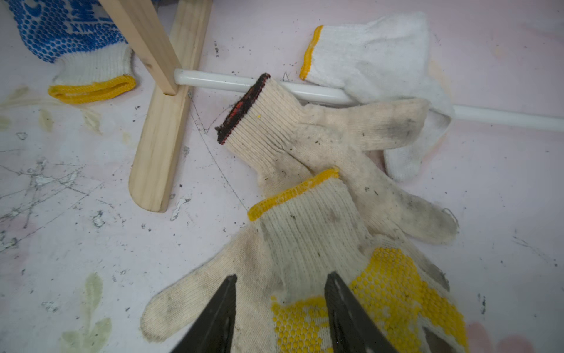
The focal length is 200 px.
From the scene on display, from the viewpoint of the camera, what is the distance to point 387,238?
14.9cm

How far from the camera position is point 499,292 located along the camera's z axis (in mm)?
161

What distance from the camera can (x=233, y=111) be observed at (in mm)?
166

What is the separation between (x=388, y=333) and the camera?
130 millimetres

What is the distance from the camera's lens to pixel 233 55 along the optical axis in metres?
0.210

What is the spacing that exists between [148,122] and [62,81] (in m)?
0.095

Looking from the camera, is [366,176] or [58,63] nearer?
[366,176]

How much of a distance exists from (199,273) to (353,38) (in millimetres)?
238

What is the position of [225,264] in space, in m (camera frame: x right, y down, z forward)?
(-0.042, 0.067, 0.155)

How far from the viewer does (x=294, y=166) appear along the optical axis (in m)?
0.161

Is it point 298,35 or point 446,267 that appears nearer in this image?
point 446,267

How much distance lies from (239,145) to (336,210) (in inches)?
3.59

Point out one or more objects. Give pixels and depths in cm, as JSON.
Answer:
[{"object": "yellow-dotted glove", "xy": [305, 244], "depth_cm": 12.6}, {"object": "white glove", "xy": [372, 52], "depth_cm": 17.5}, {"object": "black-cuffed cream glove", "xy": [335, 146], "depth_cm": 15.3}, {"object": "blue-dotted glove", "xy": [70, 33], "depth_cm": 19.8}]

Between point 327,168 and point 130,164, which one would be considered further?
point 130,164

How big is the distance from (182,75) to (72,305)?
190 mm

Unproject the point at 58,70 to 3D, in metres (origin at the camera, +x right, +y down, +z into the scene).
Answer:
(-0.221, -0.095, 0.197)

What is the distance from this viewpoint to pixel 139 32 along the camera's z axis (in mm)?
125

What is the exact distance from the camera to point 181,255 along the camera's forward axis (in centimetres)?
16.2
